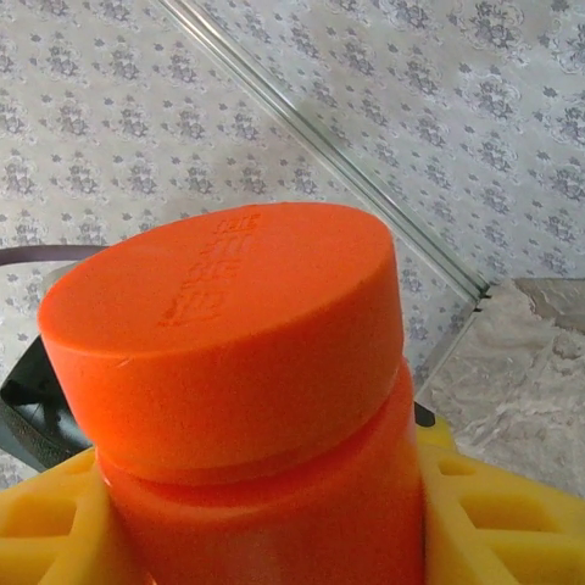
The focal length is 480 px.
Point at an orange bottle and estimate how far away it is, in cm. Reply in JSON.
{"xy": [226, 346], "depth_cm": 5.0}
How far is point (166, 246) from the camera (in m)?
0.08
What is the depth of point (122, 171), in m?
0.72
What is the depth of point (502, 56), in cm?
44.8
